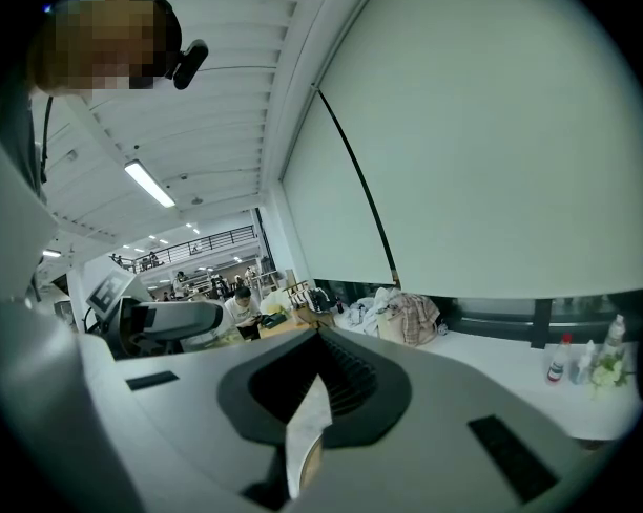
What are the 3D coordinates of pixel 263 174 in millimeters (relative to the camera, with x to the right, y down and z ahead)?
(-1093, -1536, 2650)

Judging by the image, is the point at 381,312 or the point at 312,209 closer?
the point at 381,312

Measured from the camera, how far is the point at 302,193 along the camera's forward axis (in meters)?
2.102

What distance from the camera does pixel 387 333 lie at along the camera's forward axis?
95.3 cm

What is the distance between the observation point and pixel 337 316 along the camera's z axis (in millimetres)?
1797

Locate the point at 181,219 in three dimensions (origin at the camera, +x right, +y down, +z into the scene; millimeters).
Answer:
(-3190, -813, 2824)

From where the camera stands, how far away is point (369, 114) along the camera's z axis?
2.600ft

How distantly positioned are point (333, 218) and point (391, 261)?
2.488ft

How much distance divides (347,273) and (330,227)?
1.734ft

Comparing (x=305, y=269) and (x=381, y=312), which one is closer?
(x=381, y=312)

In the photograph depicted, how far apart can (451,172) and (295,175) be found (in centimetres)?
201.2

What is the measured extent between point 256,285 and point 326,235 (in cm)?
291.0

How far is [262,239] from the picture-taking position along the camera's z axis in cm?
451.7

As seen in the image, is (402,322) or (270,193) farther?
(270,193)

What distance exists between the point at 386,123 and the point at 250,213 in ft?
16.212

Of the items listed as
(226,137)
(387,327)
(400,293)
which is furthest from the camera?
(226,137)

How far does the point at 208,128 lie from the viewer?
134.5 cm

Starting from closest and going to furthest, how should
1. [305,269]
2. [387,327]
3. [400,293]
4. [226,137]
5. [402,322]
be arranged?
[402,322]
[387,327]
[400,293]
[226,137]
[305,269]

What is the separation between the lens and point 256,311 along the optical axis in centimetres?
213.7

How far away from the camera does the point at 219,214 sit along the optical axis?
10.537 feet

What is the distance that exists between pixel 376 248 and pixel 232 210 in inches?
136.87

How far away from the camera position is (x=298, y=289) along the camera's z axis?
2.257 meters

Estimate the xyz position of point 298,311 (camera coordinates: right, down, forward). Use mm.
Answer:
(-258, 630, 1760)
